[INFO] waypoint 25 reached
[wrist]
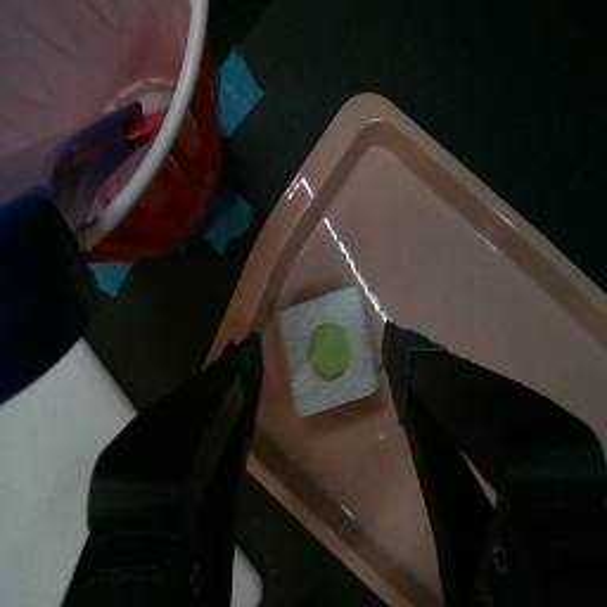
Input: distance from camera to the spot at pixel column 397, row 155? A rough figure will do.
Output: 0.18 m
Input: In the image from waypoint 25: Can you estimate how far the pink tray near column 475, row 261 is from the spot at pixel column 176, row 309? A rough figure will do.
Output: 0.15 m
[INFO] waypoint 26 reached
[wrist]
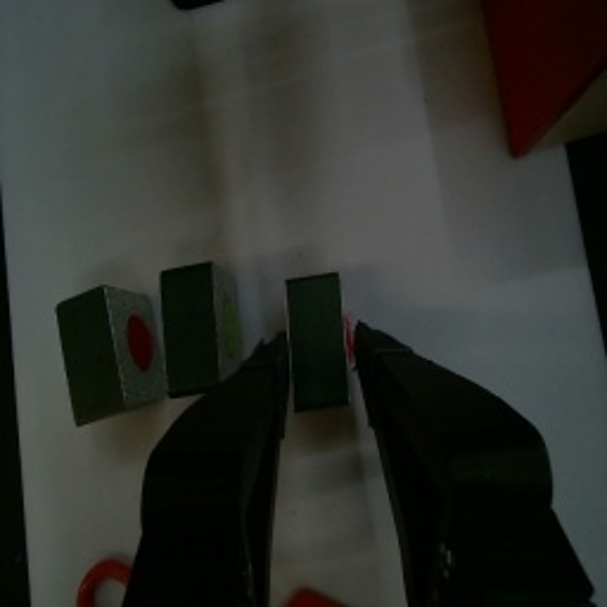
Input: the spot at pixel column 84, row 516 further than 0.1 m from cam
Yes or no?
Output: yes
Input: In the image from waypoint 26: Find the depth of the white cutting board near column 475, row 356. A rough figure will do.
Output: 0.16 m
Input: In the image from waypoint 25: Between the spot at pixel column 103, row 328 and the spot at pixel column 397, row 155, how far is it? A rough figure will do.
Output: 0.16 m
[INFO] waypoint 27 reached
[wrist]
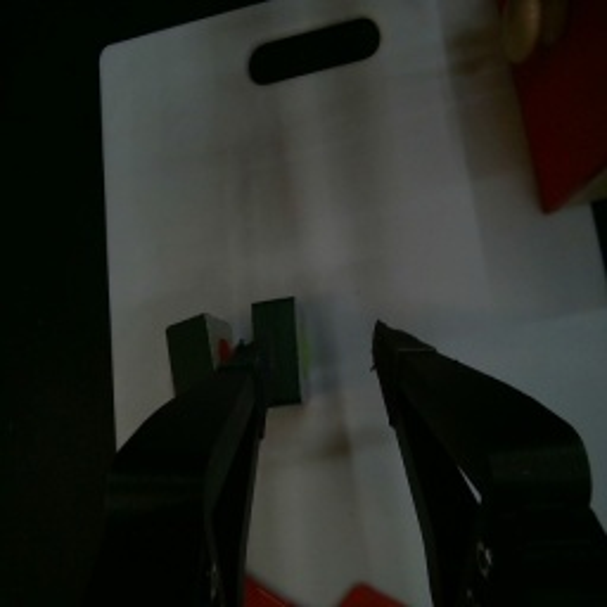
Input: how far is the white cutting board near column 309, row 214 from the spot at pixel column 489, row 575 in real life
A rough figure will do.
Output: 0.16 m
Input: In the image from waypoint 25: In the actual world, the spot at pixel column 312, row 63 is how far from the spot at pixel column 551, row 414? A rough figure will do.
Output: 0.16 m
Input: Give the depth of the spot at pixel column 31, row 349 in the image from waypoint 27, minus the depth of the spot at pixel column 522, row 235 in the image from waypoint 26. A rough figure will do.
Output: 0.05 m
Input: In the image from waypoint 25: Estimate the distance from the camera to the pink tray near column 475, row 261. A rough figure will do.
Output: 0.19 m
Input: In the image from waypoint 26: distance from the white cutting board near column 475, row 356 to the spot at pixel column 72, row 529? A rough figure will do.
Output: 0.19 m
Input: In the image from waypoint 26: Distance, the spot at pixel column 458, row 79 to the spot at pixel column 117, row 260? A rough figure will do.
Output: 0.18 m
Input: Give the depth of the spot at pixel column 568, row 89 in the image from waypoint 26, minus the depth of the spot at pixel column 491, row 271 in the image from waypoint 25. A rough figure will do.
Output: -0.06 m
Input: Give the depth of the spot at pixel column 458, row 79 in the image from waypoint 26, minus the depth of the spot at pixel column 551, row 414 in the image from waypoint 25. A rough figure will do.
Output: 0.10 m
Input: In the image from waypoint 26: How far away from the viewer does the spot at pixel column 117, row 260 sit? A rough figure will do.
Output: 0.18 m
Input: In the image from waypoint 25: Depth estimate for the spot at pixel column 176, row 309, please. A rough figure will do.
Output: 0.18 m
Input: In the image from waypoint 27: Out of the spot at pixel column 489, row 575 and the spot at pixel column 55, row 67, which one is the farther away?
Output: the spot at pixel column 55, row 67
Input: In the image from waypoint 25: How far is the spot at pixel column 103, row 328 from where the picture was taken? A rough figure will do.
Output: 0.18 m
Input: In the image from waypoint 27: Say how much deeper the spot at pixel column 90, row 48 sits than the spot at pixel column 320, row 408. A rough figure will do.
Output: 0.04 m
